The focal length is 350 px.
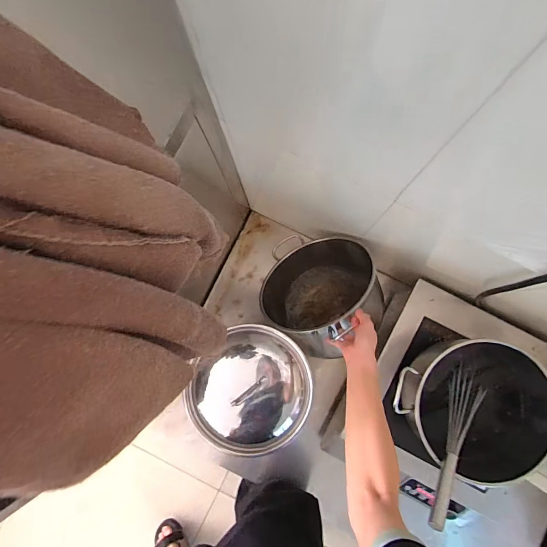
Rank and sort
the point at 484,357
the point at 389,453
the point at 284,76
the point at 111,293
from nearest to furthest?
the point at 111,293 → the point at 389,453 → the point at 484,357 → the point at 284,76

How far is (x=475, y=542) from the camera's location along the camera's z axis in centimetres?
91.1

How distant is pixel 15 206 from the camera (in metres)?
0.155

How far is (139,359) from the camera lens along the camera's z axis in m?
0.221

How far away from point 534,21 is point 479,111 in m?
0.145

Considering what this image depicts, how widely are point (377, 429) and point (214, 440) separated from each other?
39.8 cm

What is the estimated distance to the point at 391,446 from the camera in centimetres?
47.1

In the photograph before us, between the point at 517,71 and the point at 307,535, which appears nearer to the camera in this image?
the point at 517,71

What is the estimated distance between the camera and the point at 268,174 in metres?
1.014

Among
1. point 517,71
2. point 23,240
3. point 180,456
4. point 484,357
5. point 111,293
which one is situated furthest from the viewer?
point 180,456

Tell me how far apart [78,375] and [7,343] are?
0.133 ft

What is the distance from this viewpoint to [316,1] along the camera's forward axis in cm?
78.0

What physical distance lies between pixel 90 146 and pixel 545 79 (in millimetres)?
675

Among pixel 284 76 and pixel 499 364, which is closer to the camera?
pixel 499 364

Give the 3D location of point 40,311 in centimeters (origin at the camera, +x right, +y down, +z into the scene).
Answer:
(-10.2, 1.7, 15.8)

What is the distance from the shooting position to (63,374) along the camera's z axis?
0.171 meters

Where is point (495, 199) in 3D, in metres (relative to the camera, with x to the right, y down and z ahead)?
(0.435, -0.144, 0.685)

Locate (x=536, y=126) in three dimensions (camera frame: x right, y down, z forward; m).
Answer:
(0.428, -0.237, 0.570)

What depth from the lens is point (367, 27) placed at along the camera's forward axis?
0.764 metres

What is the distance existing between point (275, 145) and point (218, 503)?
3.684 ft

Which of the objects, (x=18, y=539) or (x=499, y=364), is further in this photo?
(x=18, y=539)

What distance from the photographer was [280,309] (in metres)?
0.888

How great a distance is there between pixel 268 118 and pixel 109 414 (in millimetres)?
892
